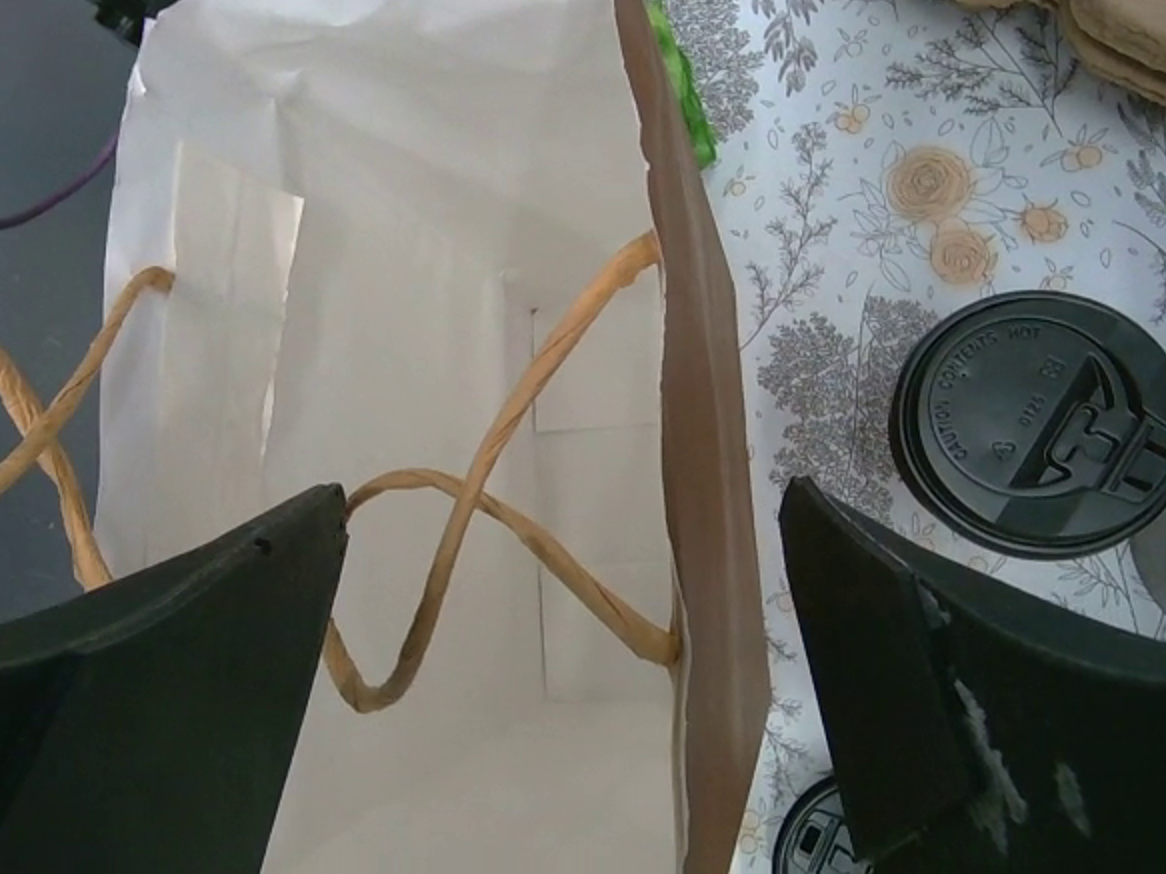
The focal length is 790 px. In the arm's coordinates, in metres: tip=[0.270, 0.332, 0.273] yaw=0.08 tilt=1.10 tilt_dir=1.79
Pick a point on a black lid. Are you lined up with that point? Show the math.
Black lid: pixel (1039, 415)
Spot straight below the gripper: (706, 543)
Gap right in the image: about 0.121 m
Gap up in the image: about 0.036 m
Image right, in the arm's axes = (cos(yaw), sin(yaw)) = (cos(0.08), sin(0.08)) = (0.997, 0.080)
Image up, in the arm's axes = (-sin(yaw), cos(yaw)) = (-0.080, 0.997)
Move = gap right * image right + gap up * image up = 0.121 * (0.997, 0.080) + 0.036 * (-0.080, 0.997) = (0.118, 0.046) m
Goal = tip + move = (0.270, 0.332) + (0.118, 0.046) = (0.388, 0.378) m
Distance to move = sqrt(0.118^2 + 0.046^2) = 0.127 m
Lined up (within 0.02 m)? 0.127 >= 0.02, so no
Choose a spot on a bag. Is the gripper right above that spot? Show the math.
Bag: pixel (311, 125)
Spot straight below the gripper: (706, 543)
Gap right in the image: about -0.085 m
Gap up in the image: about 0.113 m
Image right, in the arm's axes = (cos(yaw), sin(yaw)) = (cos(0.08), sin(0.08)) = (0.997, 0.080)
Image up, in the arm's axes = (-sin(yaw), cos(yaw)) = (-0.080, 0.997)
Move = gap right * image right + gap up * image up = -0.085 * (0.997, 0.080) + 0.113 * (-0.080, 0.997) = (-0.094, 0.106) m
Goal = tip + move = (0.270, 0.332) + (-0.094, 0.106) = (0.176, 0.438) m
Distance to move = sqrt((-0.094)^2 + 0.106^2) = 0.142 m
Lined up (within 0.02 m)? 0.142 >= 0.02, so no
